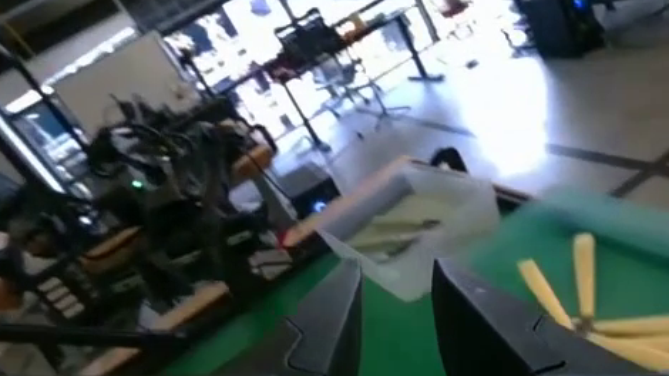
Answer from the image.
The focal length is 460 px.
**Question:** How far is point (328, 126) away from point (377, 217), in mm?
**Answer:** 3395 mm

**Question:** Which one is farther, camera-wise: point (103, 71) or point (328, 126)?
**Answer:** point (328, 126)

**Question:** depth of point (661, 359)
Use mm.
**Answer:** 309 mm

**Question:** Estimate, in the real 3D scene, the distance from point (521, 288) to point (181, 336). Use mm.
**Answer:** 494 mm

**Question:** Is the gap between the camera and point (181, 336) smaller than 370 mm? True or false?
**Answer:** false

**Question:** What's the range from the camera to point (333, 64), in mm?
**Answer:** 4026 mm

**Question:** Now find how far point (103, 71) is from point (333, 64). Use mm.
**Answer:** 2112 mm

